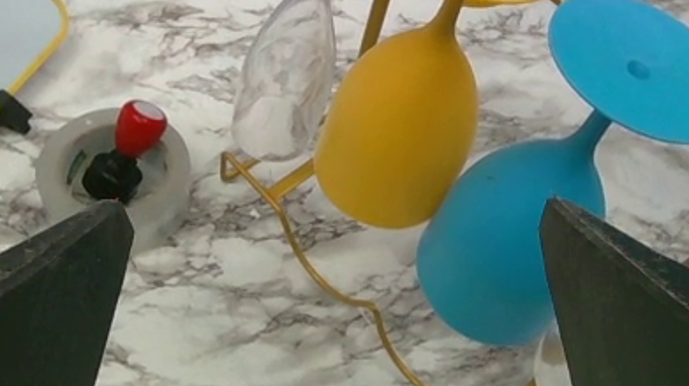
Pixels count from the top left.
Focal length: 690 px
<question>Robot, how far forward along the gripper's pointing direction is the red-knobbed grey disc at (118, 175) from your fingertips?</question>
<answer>Around 22.4 centimeters to go.</answer>
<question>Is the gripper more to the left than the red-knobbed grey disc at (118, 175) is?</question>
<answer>No</answer>
